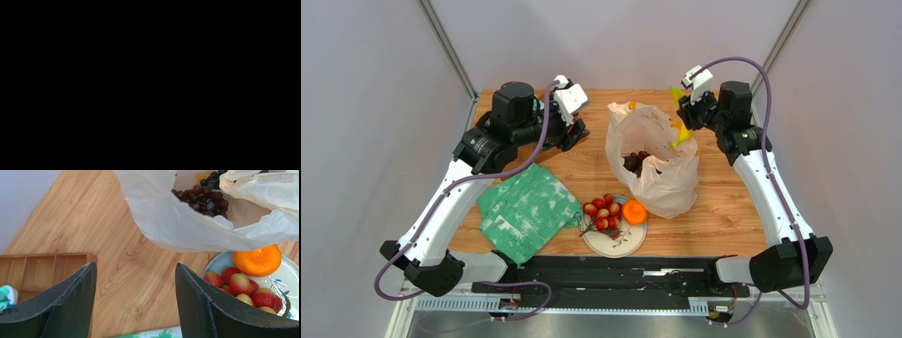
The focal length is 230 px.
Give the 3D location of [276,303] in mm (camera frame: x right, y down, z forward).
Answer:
(220, 87, 419)

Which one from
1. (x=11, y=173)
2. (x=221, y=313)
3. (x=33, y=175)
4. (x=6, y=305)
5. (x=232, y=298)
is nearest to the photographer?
(x=221, y=313)

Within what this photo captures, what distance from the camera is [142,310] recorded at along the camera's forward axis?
51.9 cm

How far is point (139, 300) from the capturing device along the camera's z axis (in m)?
0.527

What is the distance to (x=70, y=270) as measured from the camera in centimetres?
57.7

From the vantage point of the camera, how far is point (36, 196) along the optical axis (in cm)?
64.6

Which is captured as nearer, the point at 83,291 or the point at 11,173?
the point at 83,291

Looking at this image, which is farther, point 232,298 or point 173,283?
point 173,283

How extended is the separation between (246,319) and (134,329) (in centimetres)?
46.7

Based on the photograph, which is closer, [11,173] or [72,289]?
[72,289]

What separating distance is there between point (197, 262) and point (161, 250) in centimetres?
8.5

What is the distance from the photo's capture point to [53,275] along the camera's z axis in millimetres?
542

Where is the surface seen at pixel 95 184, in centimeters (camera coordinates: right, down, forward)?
(-15.6, -19.6, 64.0)

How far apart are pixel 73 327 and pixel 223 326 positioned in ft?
0.197

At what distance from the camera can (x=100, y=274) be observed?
56.2 cm

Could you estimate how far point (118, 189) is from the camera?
0.620m

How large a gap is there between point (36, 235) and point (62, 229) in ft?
0.269

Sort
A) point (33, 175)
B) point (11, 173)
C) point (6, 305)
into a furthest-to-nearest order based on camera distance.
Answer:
point (33, 175) → point (11, 173) → point (6, 305)

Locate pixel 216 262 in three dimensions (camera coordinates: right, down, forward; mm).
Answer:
(141, 17, 504)

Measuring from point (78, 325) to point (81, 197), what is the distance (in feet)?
1.921

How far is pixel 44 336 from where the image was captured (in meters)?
0.066

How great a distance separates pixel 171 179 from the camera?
0.266 m

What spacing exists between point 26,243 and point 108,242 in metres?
0.247
